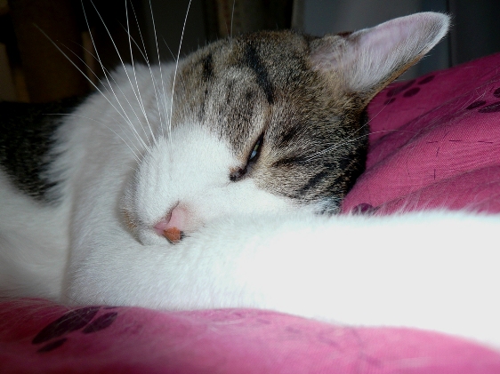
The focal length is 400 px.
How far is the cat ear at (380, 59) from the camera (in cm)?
22.0
